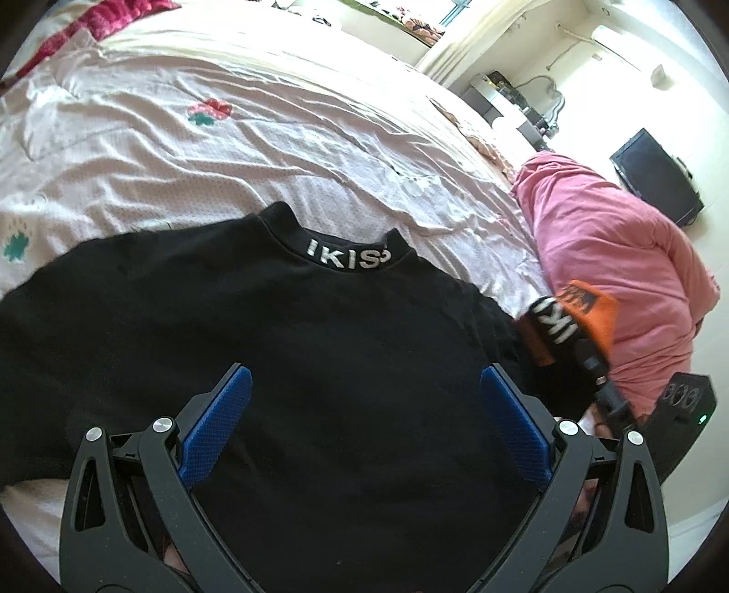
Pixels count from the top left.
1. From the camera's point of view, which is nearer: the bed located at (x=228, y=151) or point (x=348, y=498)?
point (x=348, y=498)
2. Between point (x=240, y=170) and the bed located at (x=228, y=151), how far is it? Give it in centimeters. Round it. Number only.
4
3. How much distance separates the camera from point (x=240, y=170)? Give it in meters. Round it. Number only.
0.24
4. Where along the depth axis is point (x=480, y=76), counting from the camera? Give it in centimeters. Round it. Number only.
214
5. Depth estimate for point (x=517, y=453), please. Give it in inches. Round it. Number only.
3
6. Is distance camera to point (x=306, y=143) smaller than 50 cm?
yes
